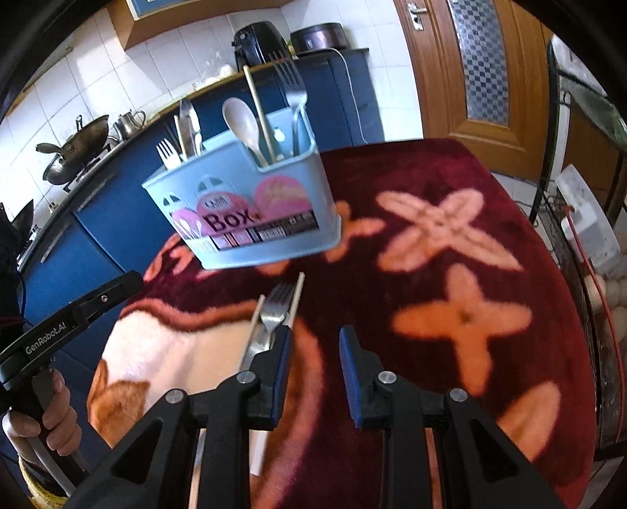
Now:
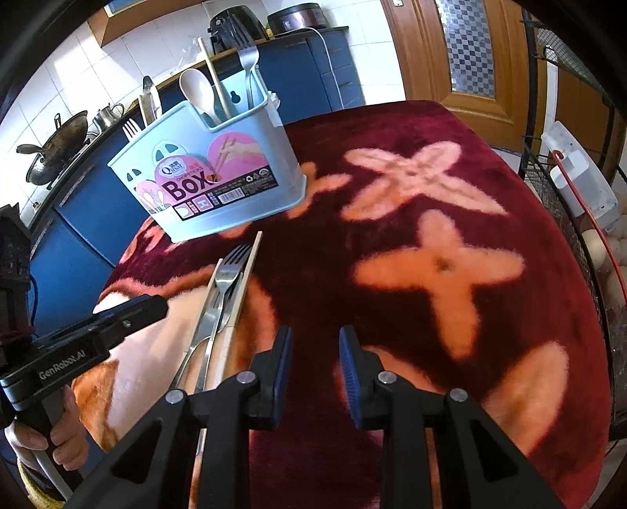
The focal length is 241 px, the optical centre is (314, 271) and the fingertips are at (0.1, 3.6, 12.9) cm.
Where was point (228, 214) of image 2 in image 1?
[266, 249]
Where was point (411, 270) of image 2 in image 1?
[440, 322]
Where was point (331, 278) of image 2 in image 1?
[372, 325]
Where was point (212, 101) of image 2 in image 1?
[257, 136]
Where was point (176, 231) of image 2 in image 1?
[210, 259]
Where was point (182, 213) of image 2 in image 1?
[219, 243]
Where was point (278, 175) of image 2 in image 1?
[319, 219]
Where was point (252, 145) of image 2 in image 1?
[299, 190]
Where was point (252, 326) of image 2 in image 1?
[299, 365]
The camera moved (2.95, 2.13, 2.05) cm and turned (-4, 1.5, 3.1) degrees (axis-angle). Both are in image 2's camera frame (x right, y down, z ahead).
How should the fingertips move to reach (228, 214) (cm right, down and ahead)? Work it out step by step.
Match in image 1: (266, 249)
Lens distortion: too large to triangulate
Depth by eye ~ 23.4 cm
Right of the camera ~ -8.9 cm
Down from the camera ~ -6.0 cm
From the fingertips = (right, down, depth) - fingertips = (-8.9, -6.0, 23.4) - (0.1, 3.6, 12.9) = (-9.0, -9.6, 10.5) cm
Would closing now pinch that exact spot? no
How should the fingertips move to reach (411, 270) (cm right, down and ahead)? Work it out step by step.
Match in image 1: (440, 322)
Lens distortion: too large to triangulate
Depth by eye ~ 13.9 cm
Right of the camera ~ 6.0 cm
Down from the camera ~ -0.1 cm
From the fingertips = (right, down, depth) - fingertips = (6.0, -0.1, 13.9) - (0.1, 3.6, 12.9) = (5.9, -3.7, 1.0) cm
Would closing now pinch that exact spot? no
